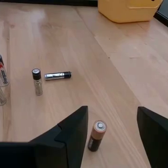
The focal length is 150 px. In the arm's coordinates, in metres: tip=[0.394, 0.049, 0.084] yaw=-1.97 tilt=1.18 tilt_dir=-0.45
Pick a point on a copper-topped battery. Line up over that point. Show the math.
Copper-topped battery: at (96, 135)
Going straight down, the gripper lands at: (99, 160)
Error right in the image ≈ -0.007 m
Error up in the image ≈ 0.009 m
Image right, in the arm's axes = (cos(yaw), sin(yaw)) = (cos(-1.97), sin(-1.97)) = (-0.389, -0.921)
Image up, in the arm's axes = (-sin(yaw), cos(yaw)) = (0.921, -0.389)
Move = error right × image right + error up × image up = -0.007 × (-0.389, -0.921) + 0.009 × (0.921, -0.389) = (0.011, 0.003) m
New position = tip + move = (0.394, 0.049) + (0.011, 0.003) = (0.405, 0.052) m
Distance to move = √(0.011² + 0.003²) = 0.011 m
Lined up to begin with (within 0.02 m)? 0.011 < 0.02, so yes
